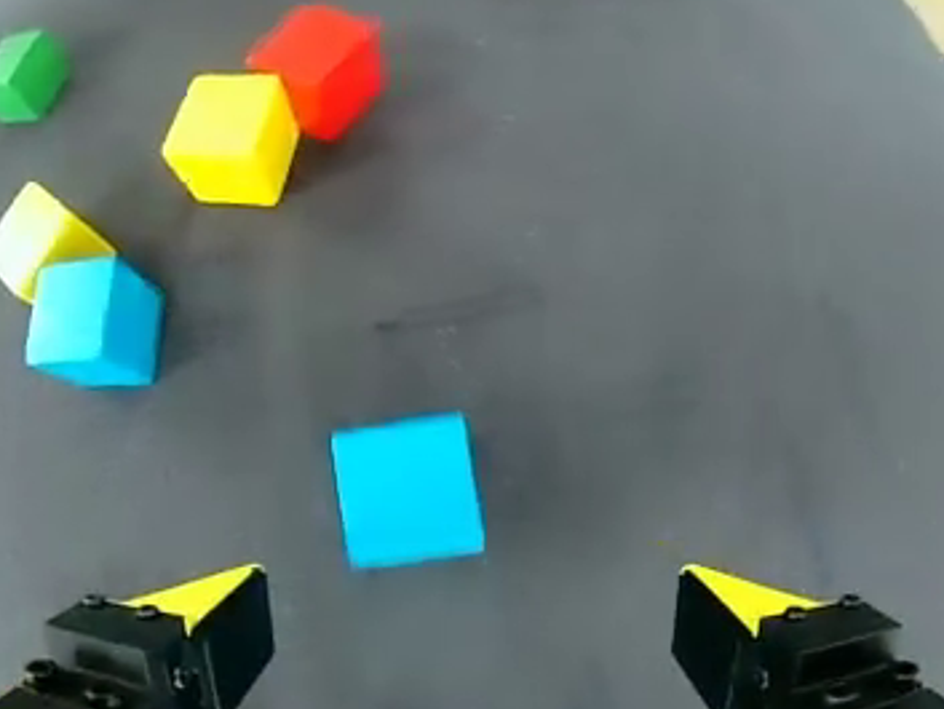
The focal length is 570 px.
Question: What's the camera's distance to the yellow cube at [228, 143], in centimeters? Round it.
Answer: 13 centimeters

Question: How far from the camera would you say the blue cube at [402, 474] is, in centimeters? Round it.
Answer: 12 centimeters

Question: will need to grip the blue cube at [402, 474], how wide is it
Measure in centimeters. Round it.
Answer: 3 centimeters

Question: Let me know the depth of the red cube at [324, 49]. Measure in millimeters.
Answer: 143 millimeters

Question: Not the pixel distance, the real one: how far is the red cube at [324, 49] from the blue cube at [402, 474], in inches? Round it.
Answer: 5 inches

